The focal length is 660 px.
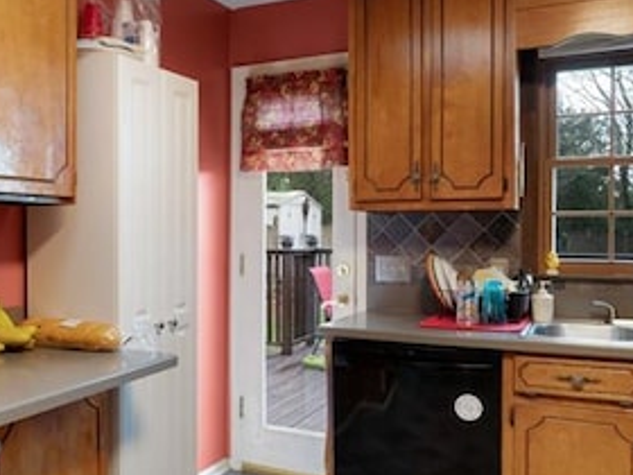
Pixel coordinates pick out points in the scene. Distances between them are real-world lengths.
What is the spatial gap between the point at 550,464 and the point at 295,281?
1.83m

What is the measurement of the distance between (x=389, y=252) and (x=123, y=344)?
1528 millimetres

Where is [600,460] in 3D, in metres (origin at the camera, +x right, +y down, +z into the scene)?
(0.96, 0.77, 2.37)

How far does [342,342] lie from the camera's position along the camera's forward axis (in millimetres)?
2672

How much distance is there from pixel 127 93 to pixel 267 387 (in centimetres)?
198

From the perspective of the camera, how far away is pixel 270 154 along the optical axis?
3.42 metres

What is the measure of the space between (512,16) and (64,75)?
5.73 feet

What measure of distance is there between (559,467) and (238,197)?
1983 millimetres

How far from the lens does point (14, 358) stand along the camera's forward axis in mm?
1902

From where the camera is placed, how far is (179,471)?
2.42 metres

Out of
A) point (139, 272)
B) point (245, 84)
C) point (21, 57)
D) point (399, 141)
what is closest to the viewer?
point (21, 57)

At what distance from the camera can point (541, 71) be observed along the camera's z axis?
3067 millimetres

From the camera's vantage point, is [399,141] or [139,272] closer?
[139,272]

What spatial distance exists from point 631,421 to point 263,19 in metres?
2.51

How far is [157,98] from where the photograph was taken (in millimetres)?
2298

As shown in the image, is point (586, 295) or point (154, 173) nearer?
point (154, 173)

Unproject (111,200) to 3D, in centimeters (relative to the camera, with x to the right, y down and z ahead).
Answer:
(-67, -12, 210)

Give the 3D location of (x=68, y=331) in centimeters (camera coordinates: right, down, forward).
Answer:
(-78, 29, 200)

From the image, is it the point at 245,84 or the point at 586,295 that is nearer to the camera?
the point at 586,295

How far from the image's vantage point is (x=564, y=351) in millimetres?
2384

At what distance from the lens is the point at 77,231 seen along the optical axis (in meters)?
2.13

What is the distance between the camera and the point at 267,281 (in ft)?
11.7

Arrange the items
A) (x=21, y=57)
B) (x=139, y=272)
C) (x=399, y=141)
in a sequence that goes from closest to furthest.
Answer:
(x=21, y=57) < (x=139, y=272) < (x=399, y=141)
